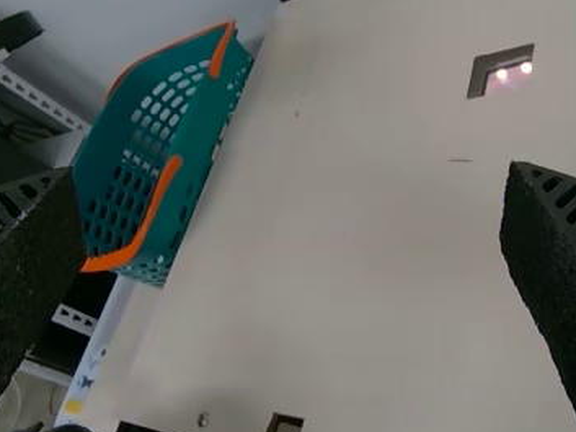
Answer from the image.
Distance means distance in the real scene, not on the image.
A straight line from the spot at pixel 281,202 to the spot at pixel 88,72 would be 87.2 centimeters long.
The camera sees the spot at pixel 281,202 at a depth of 70.9 centimeters.
A string stretched from the spot at pixel 500,75 to the spot at pixel 227,286 would measure 35.5 centimeters.
Judging by eye, the spot at pixel 271,344 is 61.4 centimeters from the camera.
The distance from the camera to the spot at pixel 88,72 is 141.0 centimeters.
